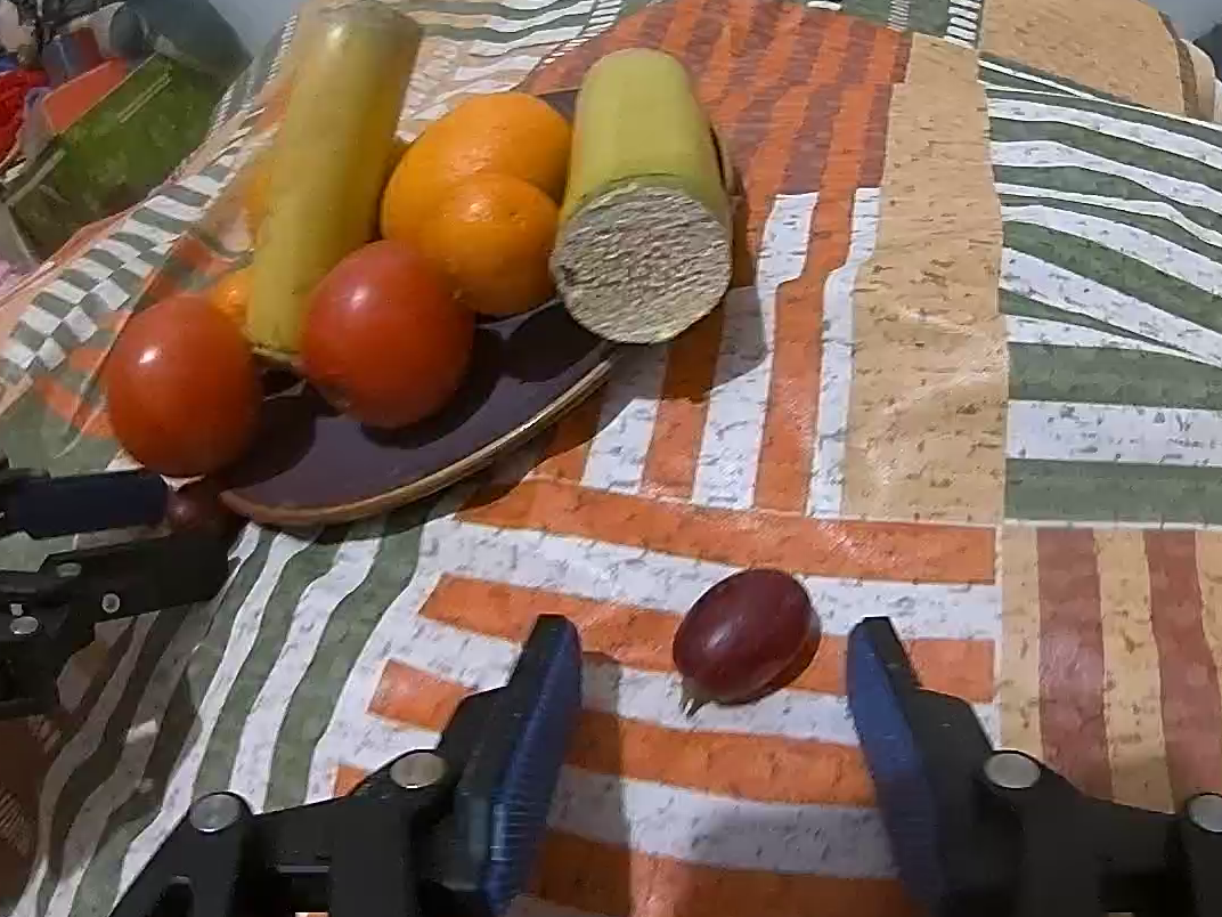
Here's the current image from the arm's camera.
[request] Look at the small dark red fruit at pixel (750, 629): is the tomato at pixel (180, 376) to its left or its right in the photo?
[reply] Left
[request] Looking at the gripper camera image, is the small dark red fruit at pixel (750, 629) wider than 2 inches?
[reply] Nope
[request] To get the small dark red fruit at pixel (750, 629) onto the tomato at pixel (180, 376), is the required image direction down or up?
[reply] Up
